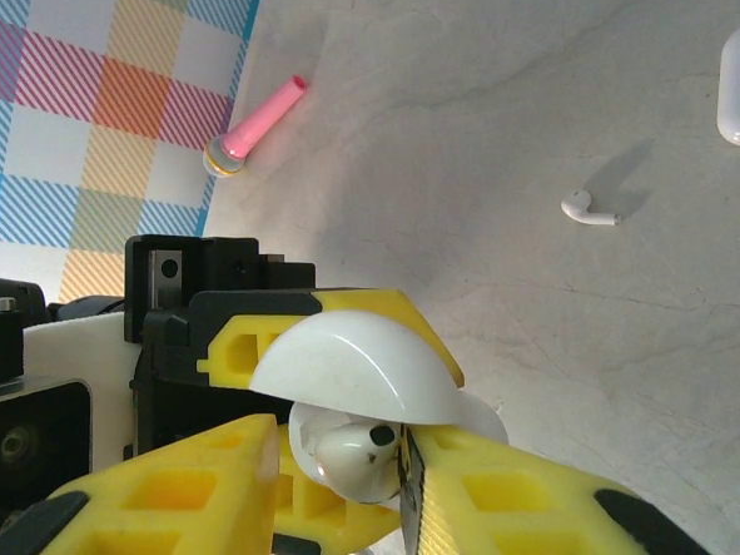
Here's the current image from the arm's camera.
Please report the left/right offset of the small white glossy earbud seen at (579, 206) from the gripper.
right 0.140 m
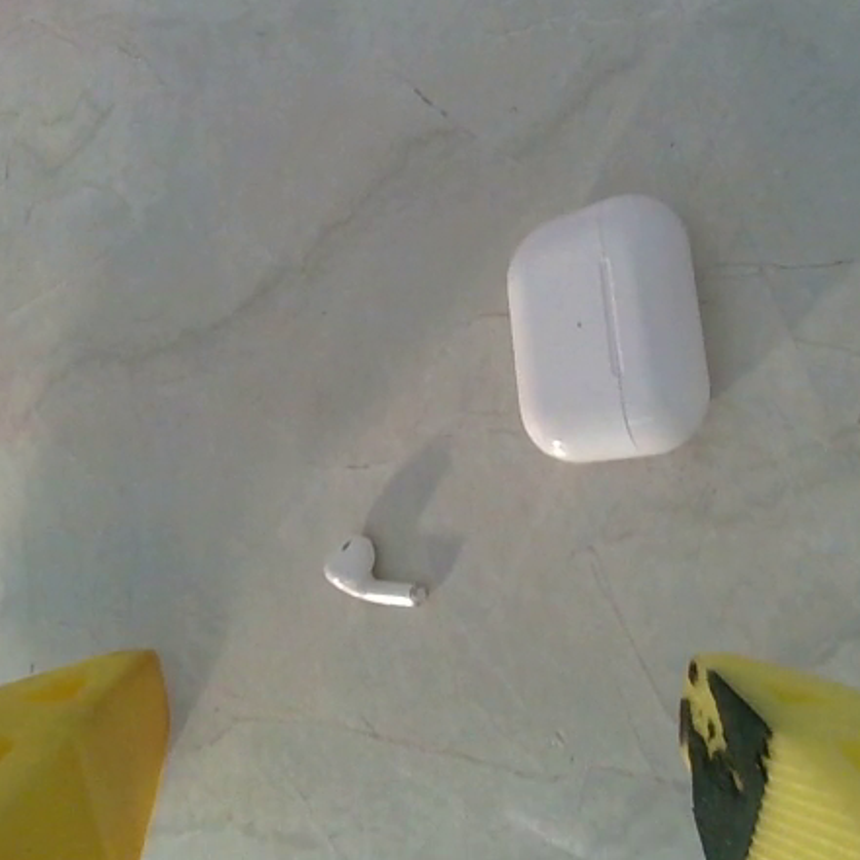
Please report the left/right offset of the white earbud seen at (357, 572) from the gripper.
left 0.018 m
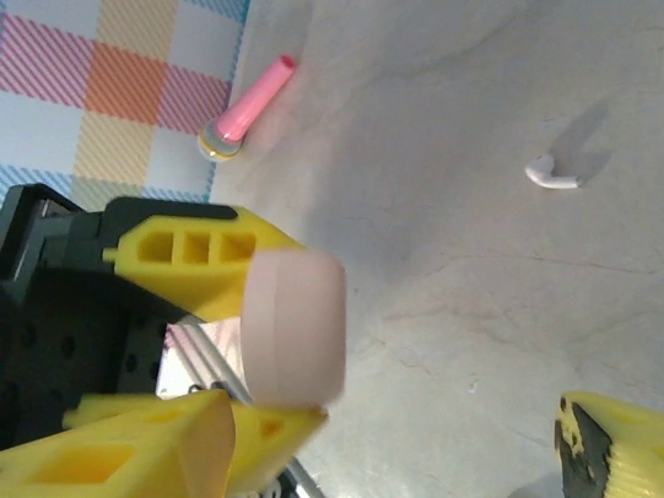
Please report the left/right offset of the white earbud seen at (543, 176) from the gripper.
right 0.084 m
